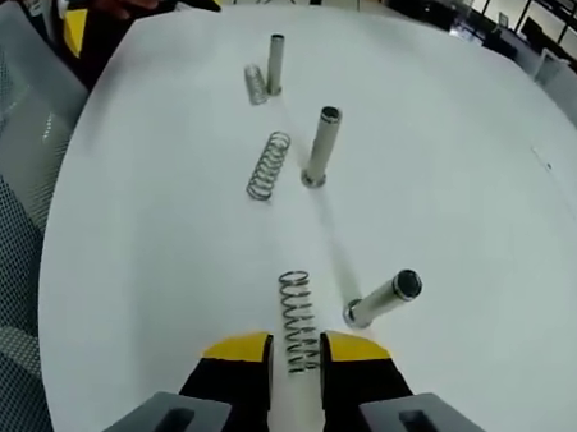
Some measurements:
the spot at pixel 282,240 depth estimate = 6.1 inches
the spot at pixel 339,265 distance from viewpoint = 5.9 inches
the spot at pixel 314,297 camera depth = 5.4 inches
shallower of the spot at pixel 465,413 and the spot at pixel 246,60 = the spot at pixel 465,413
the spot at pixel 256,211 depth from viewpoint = 6.4 inches
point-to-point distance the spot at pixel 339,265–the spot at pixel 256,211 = 2.3 inches
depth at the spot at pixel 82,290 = 4.8 inches
